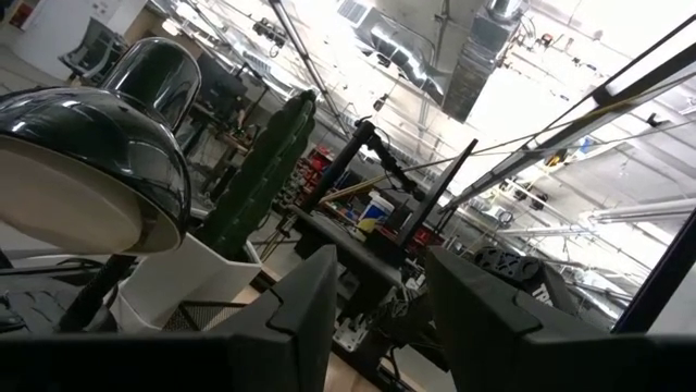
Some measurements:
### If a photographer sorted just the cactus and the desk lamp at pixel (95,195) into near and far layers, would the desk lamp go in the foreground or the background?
The foreground

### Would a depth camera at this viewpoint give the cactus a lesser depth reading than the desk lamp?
No

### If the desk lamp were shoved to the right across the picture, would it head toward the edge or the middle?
The middle

